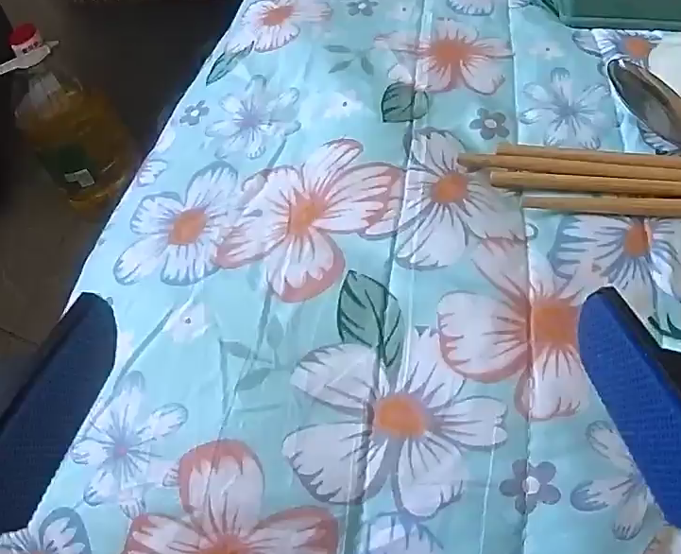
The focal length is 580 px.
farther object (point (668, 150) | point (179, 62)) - point (179, 62)
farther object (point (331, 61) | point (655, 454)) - point (331, 61)
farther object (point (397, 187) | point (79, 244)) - point (79, 244)
